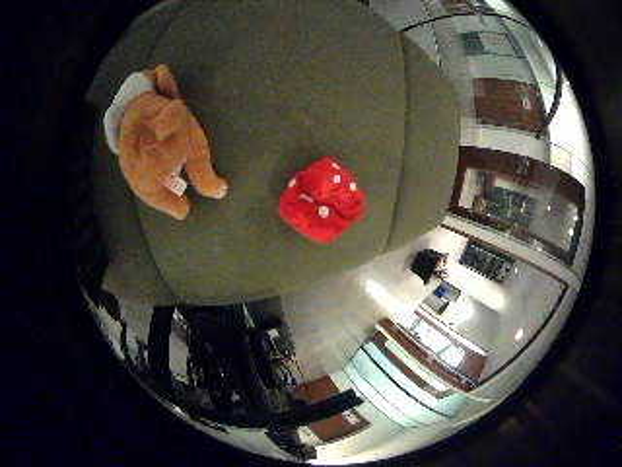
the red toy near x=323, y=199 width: 10.4 centimetres
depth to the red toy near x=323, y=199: 18.7 centimetres
